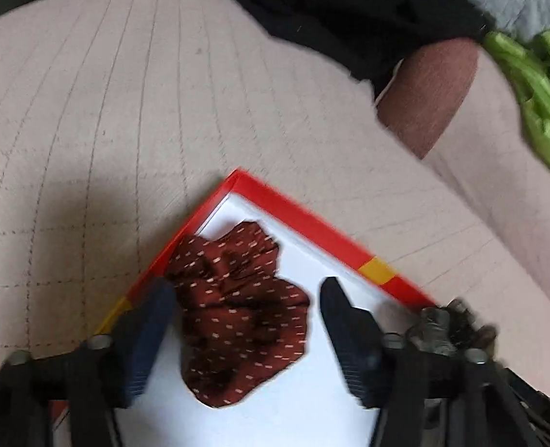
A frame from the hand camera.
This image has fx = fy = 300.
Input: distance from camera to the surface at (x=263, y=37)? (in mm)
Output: About 367 mm.
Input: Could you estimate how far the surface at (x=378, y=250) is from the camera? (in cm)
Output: Close to 26.1 cm.
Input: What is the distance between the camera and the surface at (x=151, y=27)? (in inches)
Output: 11.4 in from the camera.
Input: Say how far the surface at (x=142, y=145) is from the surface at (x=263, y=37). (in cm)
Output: Around 27.8 cm, point to point.
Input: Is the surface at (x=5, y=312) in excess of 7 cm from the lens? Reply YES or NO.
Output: YES
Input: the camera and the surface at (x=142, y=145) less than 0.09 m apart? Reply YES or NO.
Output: NO
